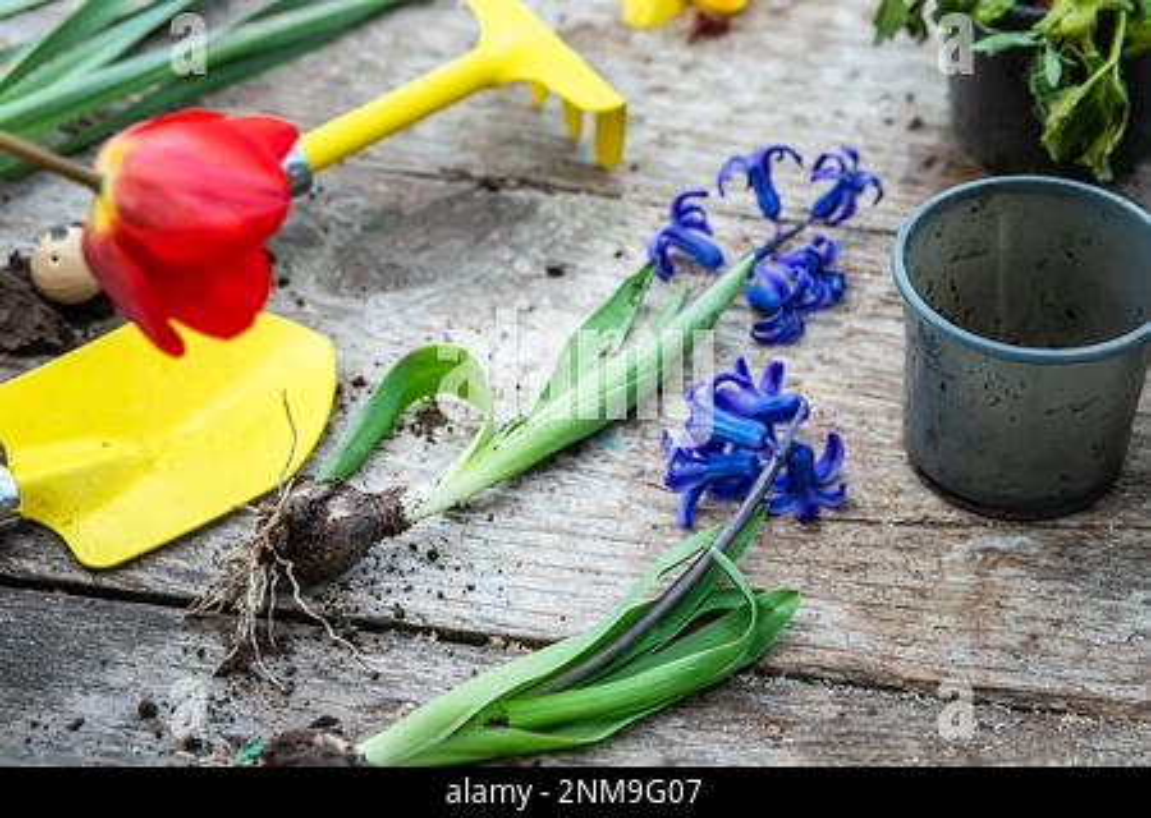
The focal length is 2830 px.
Q1. Tell me the distance from the camera to the green leaf at 610,699.
A1. 908 mm

Q2. Along the viewing direction, how far away is the red tulip flower at 190,221?
A2. 805 mm

Q3. From where this photo was taken, how far away is the surface at 338,239?
A3. 1126 mm

Q4. Distance between the red tulip flower at 190,221 and the green leaf at 610,699 please
A4. 216 mm

